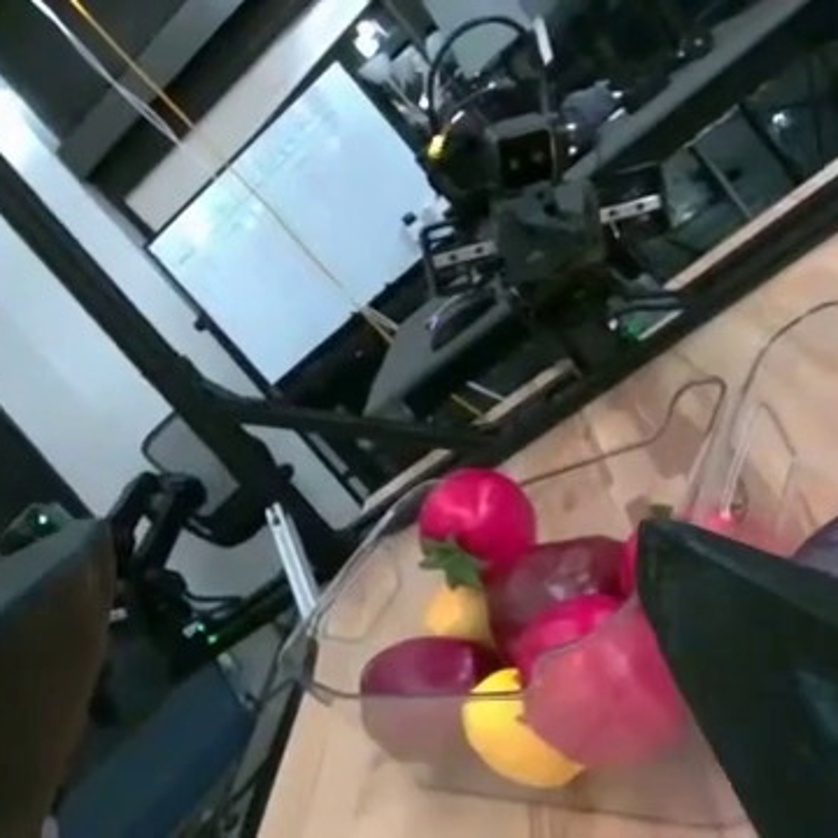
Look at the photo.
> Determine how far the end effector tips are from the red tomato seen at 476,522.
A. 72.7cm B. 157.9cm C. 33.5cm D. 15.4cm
C. 33.5cm
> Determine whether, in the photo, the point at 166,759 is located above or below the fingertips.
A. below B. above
A. below
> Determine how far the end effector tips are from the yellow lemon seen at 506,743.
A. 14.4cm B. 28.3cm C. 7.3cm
B. 28.3cm
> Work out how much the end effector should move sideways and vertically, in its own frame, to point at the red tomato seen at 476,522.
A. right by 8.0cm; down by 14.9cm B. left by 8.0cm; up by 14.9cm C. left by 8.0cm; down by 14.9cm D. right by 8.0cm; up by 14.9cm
A. right by 8.0cm; down by 14.9cm
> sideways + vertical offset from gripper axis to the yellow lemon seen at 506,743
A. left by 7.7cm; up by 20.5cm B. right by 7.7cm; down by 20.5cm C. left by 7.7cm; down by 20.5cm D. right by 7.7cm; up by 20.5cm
B. right by 7.7cm; down by 20.5cm
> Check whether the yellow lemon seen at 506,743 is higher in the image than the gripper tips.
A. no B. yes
A. no
